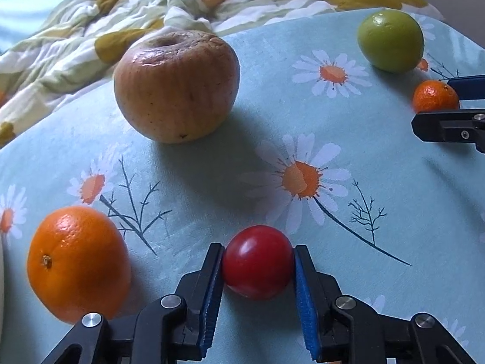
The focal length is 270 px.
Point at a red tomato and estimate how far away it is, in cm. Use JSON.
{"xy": [259, 256], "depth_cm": 10.4}
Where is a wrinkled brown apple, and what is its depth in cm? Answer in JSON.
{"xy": [177, 81], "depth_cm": 11.5}
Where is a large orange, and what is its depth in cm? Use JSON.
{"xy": [78, 264], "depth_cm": 8.8}
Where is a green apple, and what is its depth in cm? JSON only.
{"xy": [390, 38], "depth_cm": 15.8}
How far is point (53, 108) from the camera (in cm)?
45.2
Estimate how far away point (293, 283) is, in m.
0.122
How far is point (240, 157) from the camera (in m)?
0.158
